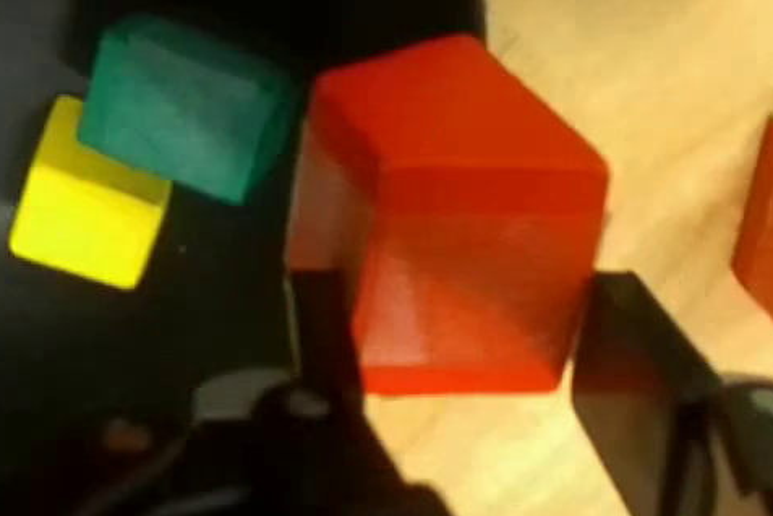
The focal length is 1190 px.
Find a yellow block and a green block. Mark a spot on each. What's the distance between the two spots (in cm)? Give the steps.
Yellow block: at (88, 223), depth ≈ 24.3 cm
Green block: at (188, 104), depth ≈ 22.6 cm
Offset in the image plane ≈ 3.1 cm
Depth offset = 24.3 - 22.6 = 1.7 cm
Straight-line distance = √(offset in the image plane² + depth offset²) = √(3.1² + 1.7²) = 3.5 cm
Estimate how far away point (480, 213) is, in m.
0.16
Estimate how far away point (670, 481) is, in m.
0.14
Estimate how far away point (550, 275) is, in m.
0.16
